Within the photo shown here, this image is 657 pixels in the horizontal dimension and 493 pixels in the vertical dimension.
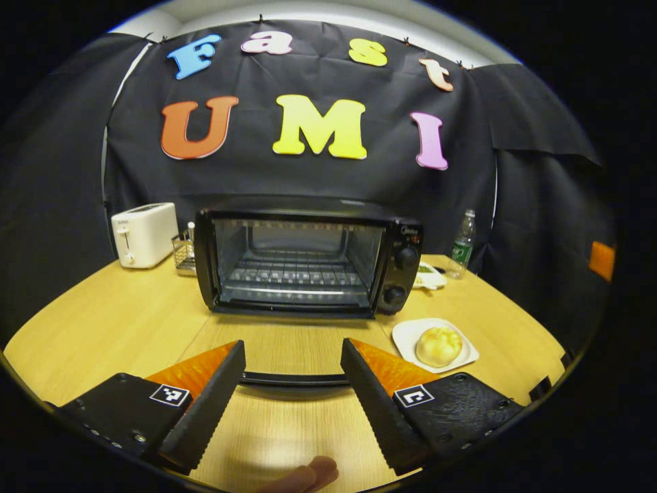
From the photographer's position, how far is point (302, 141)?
657 mm

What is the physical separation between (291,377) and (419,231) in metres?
0.27

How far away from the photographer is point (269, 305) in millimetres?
314

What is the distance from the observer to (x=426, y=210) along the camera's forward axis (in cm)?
79.6

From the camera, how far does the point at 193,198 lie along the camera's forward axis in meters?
0.63

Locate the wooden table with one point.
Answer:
[102,322]

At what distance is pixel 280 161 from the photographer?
0.66m

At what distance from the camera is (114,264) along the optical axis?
14.99 inches

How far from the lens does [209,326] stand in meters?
0.27

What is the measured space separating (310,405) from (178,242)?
436 millimetres

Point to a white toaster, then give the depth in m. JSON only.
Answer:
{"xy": [144, 235], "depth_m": 0.375}

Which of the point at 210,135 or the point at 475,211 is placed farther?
the point at 475,211

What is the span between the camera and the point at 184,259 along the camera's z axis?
429 mm

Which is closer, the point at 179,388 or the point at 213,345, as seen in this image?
the point at 179,388

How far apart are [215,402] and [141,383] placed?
0.04m

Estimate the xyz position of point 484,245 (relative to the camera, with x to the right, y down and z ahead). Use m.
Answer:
(0.771, -0.011, 0.873)

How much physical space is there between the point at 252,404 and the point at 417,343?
244 millimetres

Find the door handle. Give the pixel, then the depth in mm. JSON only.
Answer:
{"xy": [290, 378], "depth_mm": 190}

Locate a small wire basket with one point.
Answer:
(183,253)

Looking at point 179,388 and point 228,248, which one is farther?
point 228,248

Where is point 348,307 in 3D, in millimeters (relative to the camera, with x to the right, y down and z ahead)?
(34, 107, 331)

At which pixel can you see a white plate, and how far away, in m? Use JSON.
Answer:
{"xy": [403, 335], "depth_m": 0.298}

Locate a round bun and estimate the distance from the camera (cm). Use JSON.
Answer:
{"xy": [440, 344], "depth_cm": 24.9}
